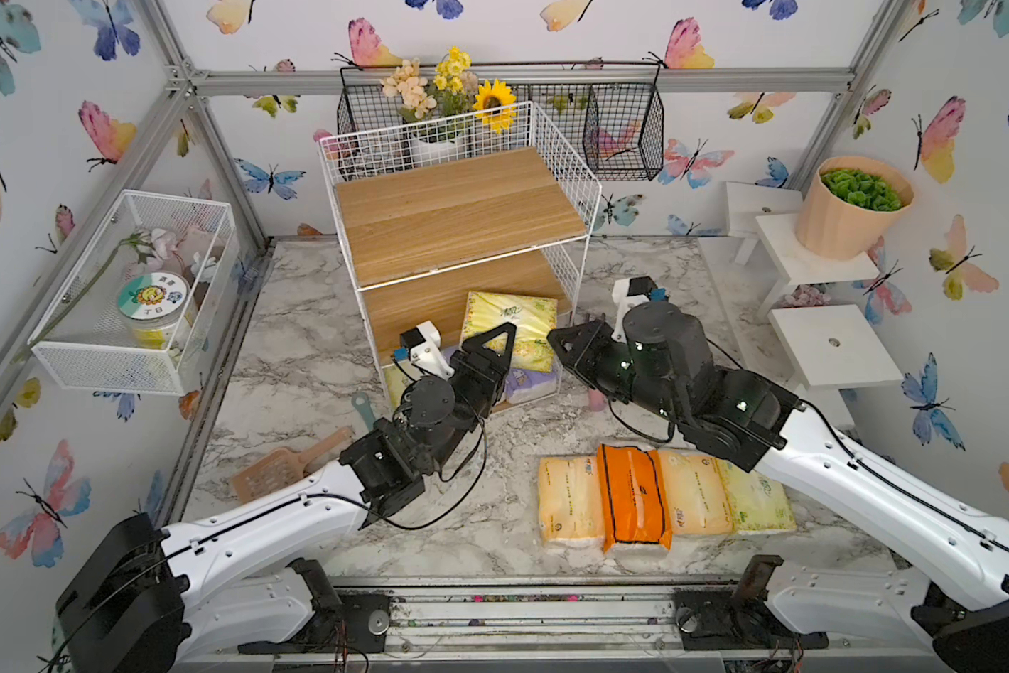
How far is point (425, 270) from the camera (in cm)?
63.7
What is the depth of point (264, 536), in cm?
47.5
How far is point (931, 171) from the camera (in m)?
0.812
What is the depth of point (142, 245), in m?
0.773
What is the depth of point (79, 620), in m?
0.428
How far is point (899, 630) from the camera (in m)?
0.485
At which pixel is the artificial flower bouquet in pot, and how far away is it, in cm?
(440, 102), 86.6 cm
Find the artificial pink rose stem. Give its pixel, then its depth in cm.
(191, 250), 80.0 cm
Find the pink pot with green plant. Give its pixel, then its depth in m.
(849, 206), 0.791 m
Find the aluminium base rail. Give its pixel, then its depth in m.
(638, 625), 0.759 m
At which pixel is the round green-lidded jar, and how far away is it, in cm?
(152, 303), 66.1 cm
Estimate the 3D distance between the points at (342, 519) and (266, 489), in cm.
42.3
